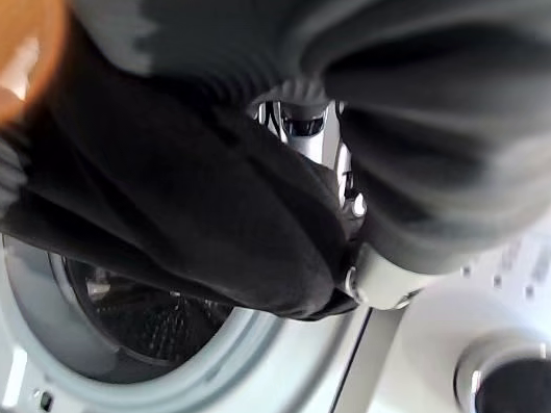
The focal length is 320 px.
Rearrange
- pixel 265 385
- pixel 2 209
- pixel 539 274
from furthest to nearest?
pixel 265 385 → pixel 539 274 → pixel 2 209

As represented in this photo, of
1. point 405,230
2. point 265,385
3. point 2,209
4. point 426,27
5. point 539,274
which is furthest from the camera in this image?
point 265,385

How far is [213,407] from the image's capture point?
237 millimetres

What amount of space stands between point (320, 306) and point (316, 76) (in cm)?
7.7

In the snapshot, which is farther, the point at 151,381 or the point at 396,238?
the point at 151,381

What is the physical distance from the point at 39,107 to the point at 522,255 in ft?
0.73

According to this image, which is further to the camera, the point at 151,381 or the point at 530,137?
the point at 151,381

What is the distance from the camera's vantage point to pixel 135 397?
10.29 inches

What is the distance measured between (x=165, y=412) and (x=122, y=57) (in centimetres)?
27.3

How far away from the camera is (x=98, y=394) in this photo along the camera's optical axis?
0.898ft

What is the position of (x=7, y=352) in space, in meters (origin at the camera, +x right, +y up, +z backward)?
(-0.264, -0.144, -0.310)

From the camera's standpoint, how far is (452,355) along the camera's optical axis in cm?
18.6

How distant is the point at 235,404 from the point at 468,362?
6.30 inches

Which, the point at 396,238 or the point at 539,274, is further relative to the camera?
the point at 539,274

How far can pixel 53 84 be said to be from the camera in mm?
80

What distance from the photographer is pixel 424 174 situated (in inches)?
2.47

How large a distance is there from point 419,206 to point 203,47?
5.6cm

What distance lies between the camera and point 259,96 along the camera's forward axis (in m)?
0.09

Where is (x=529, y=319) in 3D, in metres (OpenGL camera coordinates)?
(0.142, -0.064, -0.177)

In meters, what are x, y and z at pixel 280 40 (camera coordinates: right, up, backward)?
(0.001, 0.032, -0.066)

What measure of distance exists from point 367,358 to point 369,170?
172mm

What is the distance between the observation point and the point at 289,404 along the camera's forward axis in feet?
0.71

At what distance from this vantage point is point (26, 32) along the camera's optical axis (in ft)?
0.24
